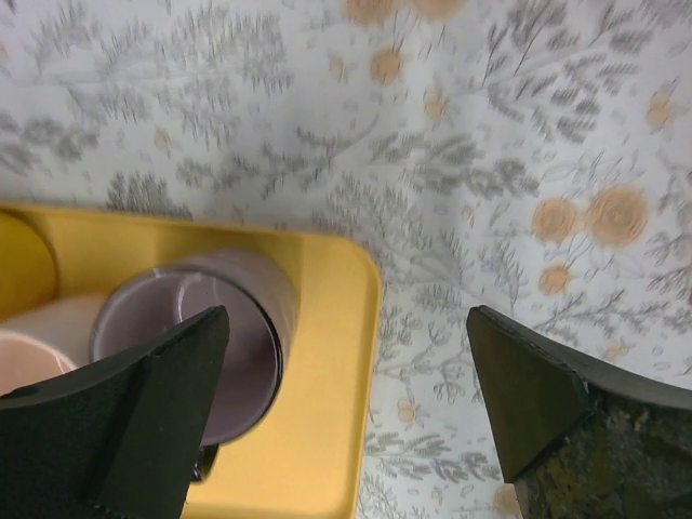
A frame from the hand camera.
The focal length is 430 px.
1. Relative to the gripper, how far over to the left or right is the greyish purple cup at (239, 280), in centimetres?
5.1 cm to the left
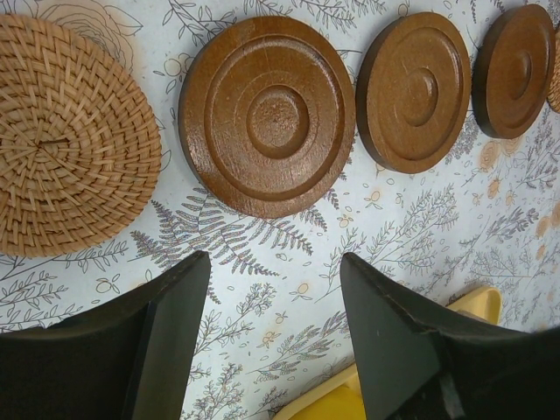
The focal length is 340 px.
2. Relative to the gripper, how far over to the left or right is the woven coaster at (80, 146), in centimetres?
8.5 cm to the left
